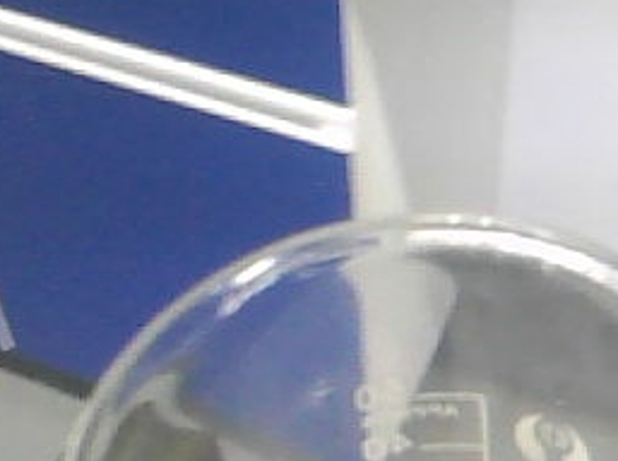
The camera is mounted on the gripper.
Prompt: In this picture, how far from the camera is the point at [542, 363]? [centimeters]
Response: approx. 11.8 cm

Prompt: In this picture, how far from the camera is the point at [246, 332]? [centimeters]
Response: approx. 11.9 cm

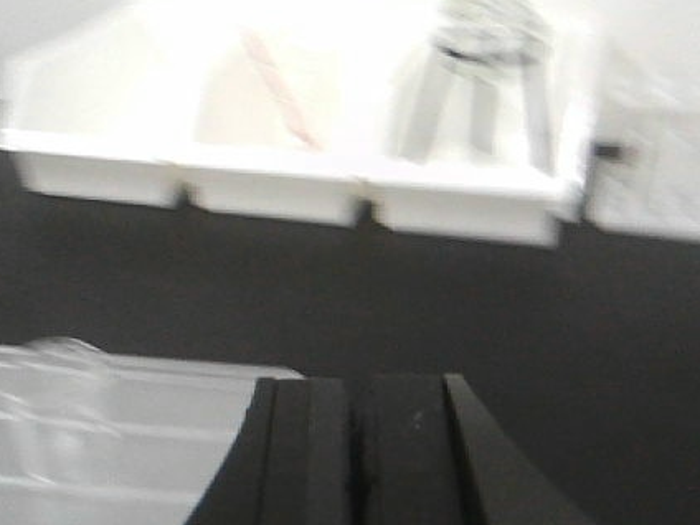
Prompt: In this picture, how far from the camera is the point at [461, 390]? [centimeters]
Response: approx. 10.9 cm

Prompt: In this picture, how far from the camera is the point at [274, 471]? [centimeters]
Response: approx. 9.3 cm

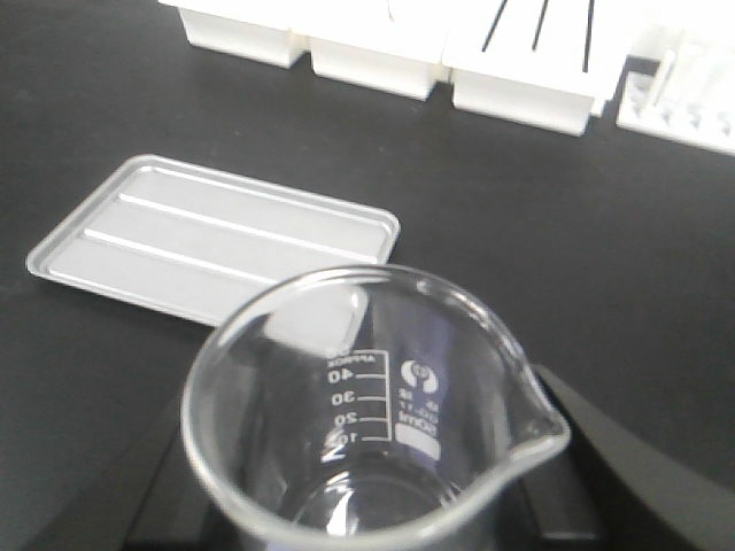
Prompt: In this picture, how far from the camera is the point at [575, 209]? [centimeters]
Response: approx. 47.8 cm

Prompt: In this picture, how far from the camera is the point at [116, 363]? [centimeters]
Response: approx. 35.4 cm

